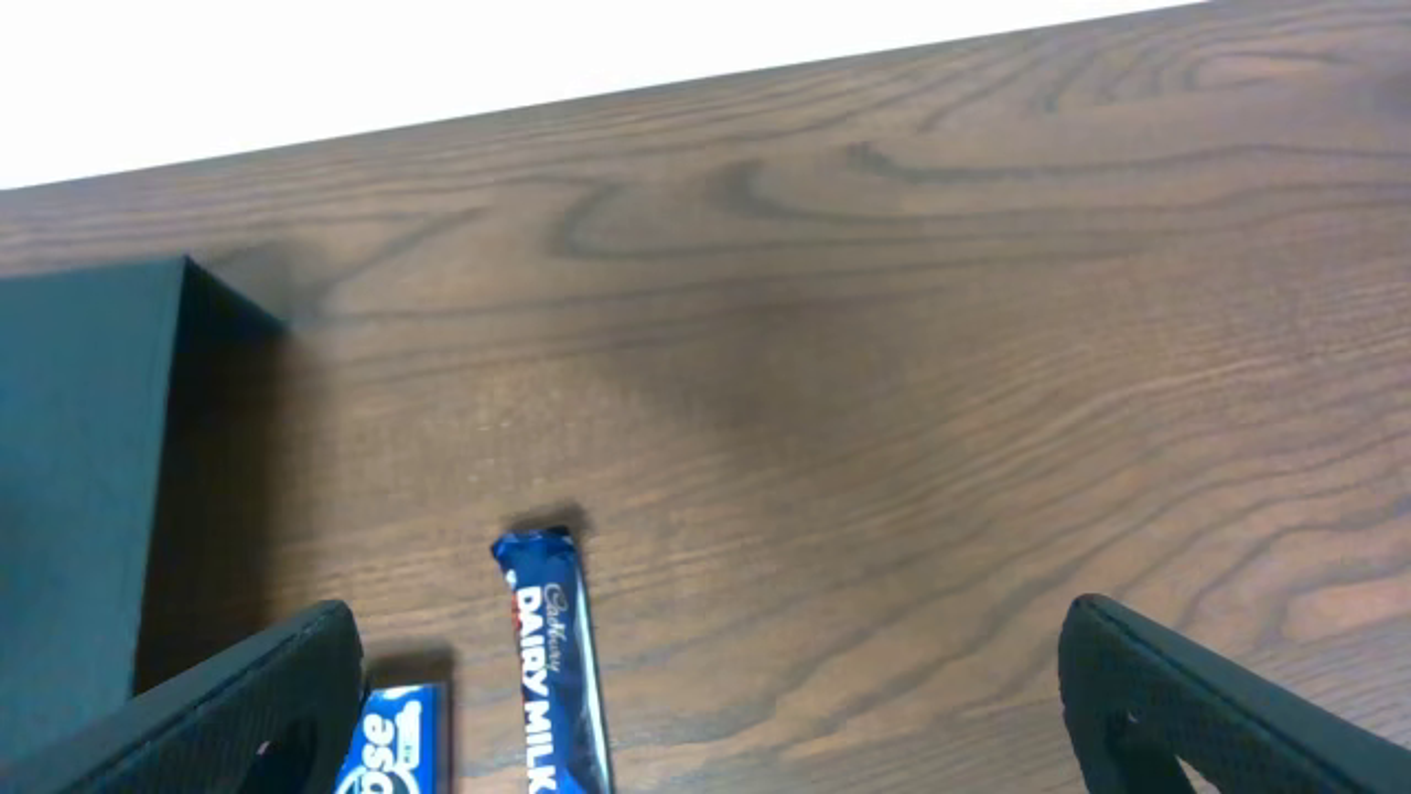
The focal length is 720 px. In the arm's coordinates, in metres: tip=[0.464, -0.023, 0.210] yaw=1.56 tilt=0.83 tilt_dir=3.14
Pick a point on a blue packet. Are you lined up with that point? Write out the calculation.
Blue packet: at (536, 554)
Going straight down, the gripper lands at: (704, 685)
Error right in the picture: about -0.069 m
Error up in the picture: about 0.049 m
Picture right, in the arm's axes = (cos(yaw), sin(yaw)) = (cos(1.56), sin(1.56)) = (0.011, 1.000)
Picture up, in the arm's axes = (-sin(yaw), cos(yaw)) = (-1.000, 0.011)
Move = error right * picture right + error up * picture up = -0.069 * (0.011, 1.000) + 0.049 * (-1.000, 0.011) = (-0.050, -0.068) m
Goal = tip + move = (0.464, -0.023) + (-0.050, -0.068) = (0.414, -0.091) m
Distance to move = sqrt((-0.050)^2 + (-0.068)^2) = 0.084 m
Lined up (within 0.02 m)? 0.084 >= 0.02, so no
